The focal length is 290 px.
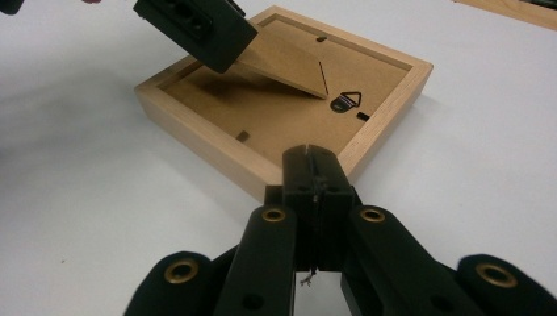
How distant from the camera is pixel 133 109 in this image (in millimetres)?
190

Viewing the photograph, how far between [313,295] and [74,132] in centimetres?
17.2

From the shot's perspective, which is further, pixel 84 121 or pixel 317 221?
pixel 84 121

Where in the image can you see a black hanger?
[342,102]

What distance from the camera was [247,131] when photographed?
139 mm

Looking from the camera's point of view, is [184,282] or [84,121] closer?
[184,282]

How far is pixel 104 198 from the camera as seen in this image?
5.88 inches

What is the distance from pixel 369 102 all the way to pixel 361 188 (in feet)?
0.149

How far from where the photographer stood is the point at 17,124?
0.184 meters

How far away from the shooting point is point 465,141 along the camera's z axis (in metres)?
0.167

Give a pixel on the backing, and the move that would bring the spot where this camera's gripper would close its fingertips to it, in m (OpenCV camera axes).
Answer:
(263, 112), offset (-0.016, -0.030, 0.034)

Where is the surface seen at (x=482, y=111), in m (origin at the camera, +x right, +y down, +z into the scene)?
(0.132, -0.030, 0.182)

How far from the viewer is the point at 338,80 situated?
0.160 meters

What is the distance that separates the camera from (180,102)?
153 millimetres

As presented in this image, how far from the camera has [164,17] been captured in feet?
0.331

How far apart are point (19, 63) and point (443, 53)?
0.336m

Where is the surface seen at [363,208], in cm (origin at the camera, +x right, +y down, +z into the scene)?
(2.1, 1.3, 7.2)

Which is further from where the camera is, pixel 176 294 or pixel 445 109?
pixel 445 109

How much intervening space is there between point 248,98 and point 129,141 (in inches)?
3.17
